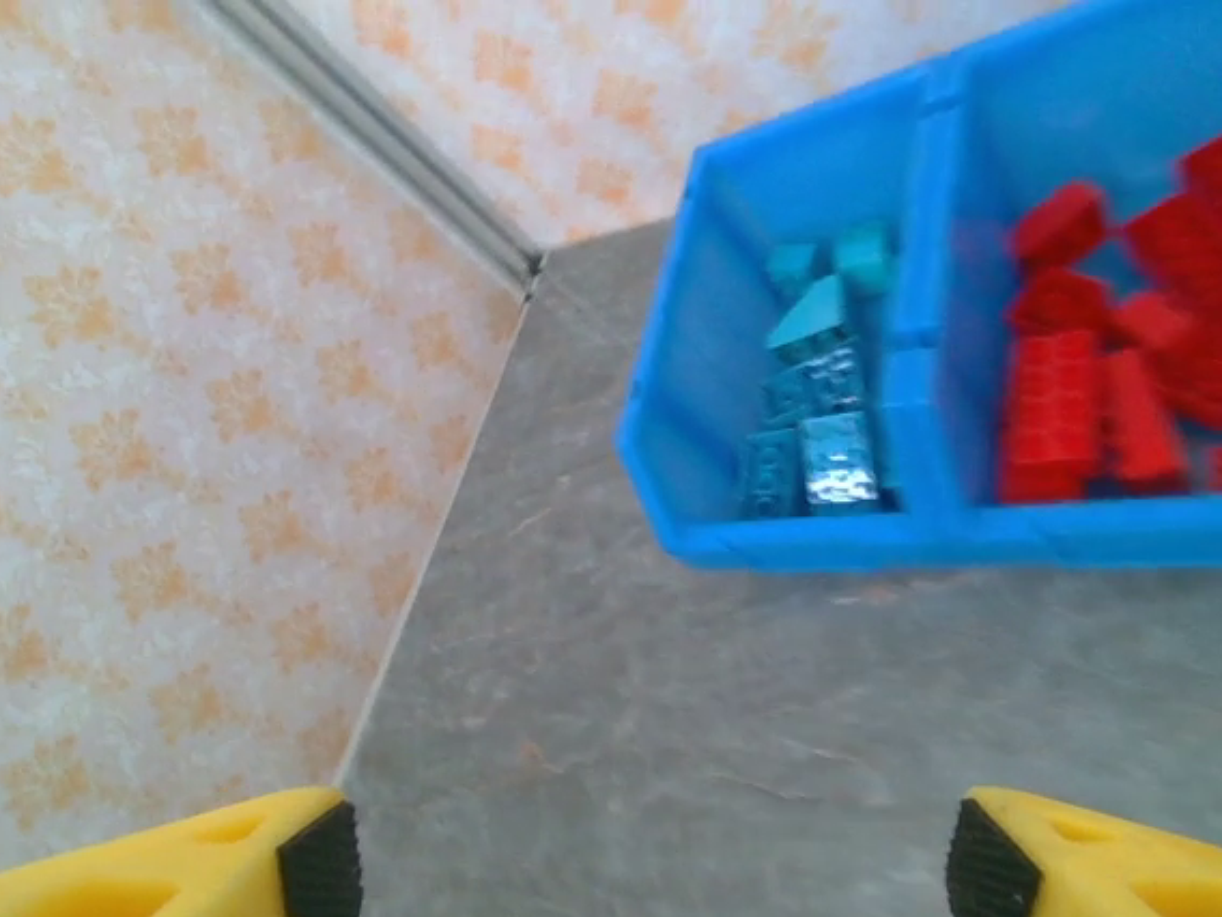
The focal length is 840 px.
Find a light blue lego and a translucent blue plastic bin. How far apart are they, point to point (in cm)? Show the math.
Light blue lego: pixel (810, 328), depth ≈ 49.0 cm
Translucent blue plastic bin: pixel (1102, 91), depth ≈ 38.9 cm
Gap across the image ≈ 14.8 cm
Depth gap = 49.0 - 38.9 = 10.1 cm
Distance = sqrt(gap across the image^2 + depth gap^2) = sqrt(14.8^2 + 10.1^2) = 17.9 cm
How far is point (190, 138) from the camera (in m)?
0.603
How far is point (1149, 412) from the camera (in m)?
0.351
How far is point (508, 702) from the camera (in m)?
0.553
